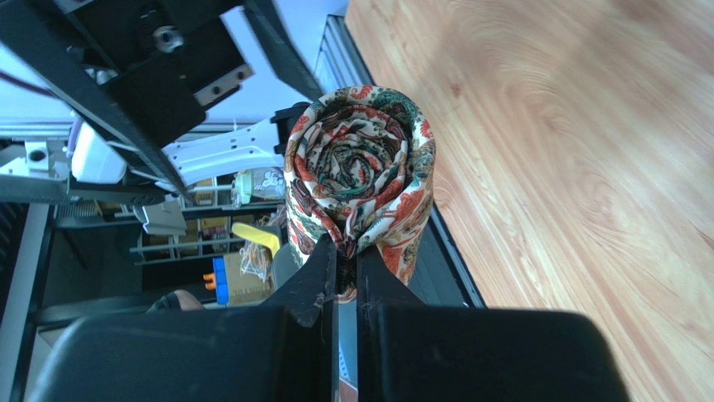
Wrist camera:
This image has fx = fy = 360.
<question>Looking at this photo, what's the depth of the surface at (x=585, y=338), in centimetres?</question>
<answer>That's 3.2 cm.</answer>
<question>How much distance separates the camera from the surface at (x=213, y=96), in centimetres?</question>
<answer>25.4 cm, roughly.</answer>
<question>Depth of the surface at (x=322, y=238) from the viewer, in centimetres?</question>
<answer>Looks like 13.2 cm.</answer>
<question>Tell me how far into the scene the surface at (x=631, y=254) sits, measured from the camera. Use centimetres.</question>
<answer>Somewhere near 24.5 cm.</answer>
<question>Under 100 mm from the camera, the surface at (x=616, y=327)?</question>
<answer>No</answer>
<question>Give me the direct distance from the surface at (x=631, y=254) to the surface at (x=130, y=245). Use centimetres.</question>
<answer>roughly 576.0 cm</answer>
